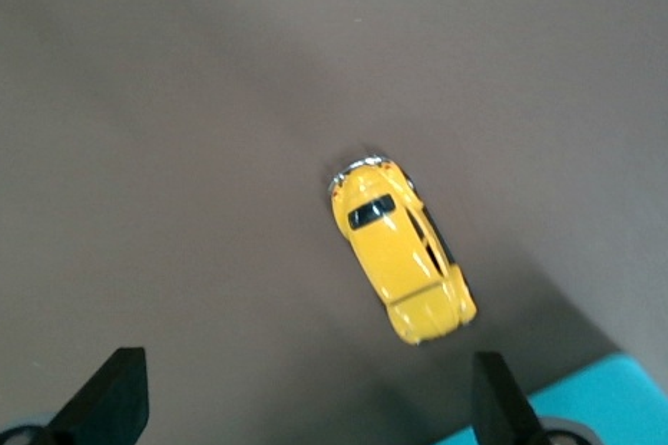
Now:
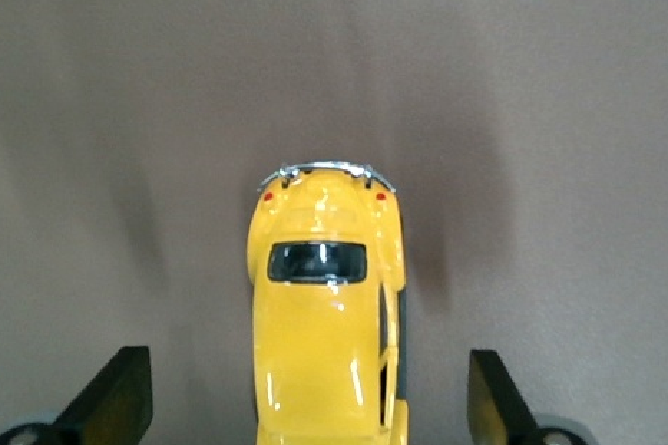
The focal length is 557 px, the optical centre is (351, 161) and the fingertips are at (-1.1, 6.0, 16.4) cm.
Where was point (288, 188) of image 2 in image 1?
[343, 186]
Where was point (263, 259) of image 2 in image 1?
[346, 224]
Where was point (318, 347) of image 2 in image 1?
[389, 248]
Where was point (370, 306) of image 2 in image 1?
[405, 220]
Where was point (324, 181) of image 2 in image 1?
[358, 174]
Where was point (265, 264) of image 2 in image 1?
[348, 225]
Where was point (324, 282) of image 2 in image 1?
[380, 219]
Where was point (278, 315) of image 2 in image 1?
[365, 245]
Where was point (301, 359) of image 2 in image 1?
[385, 258]
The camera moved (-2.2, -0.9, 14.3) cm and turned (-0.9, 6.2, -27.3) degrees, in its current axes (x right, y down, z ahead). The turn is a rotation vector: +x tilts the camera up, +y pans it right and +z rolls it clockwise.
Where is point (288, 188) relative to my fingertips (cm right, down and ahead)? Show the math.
Match in image 1: (343, 186)
Lens distortion: small, but the point shifts too little to triangulate reliably
Estimated depth ~ 15.9 cm
Right of the camera = (x - centre x) * depth / focal length = (288 - 351) * 15.9 / 557 = -1.8 cm
Down from the camera = (y - centre y) * depth / focal length = (188 - 161) * 15.9 / 557 = 0.8 cm
Offset = (right, down, depth) - fingertips = (-1.8, 0.8, 15.9) - (-1.1, 6.0, 16.4) = (-0.7, -5.2, -0.5) cm
Between the fingers? no
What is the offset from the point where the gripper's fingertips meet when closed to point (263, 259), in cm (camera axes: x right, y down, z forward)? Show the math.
Match in image 1: (346, 224)
Lens distortion: small
With the camera's turn undone = (346, 224) rotated by (0.9, -6.2, 27.3) degrees = (261, 192)
Disparity in y = 192 - 259 = -67 px
Pixels from centre = 192 - 161 = 31 px
Depth = (focal length * move down - pixels from centre * move ahead) / disparity = (557 * (-0.9) - 31 * 14.3) / (-67) = (-501.3 - 443.3) / (-67) = -944.6 / (-67) = 14.1 cm
Right of the camera = (x - centre x) * depth / focal length = (263 - 351) * 14.1 / 557 = -2.2 cm
Down from the camera = (y - centre y) * depth / focal length = (259 - 161) * 14.1 / 557 = 2.5 cm
Offset = (right, down, depth) - fingertips = (-2.2, 2.5, 14.1) - (-1.1, 6.0, 16.4) = (-1.1, -3.5, -2.3) cm
Between the fingers? no
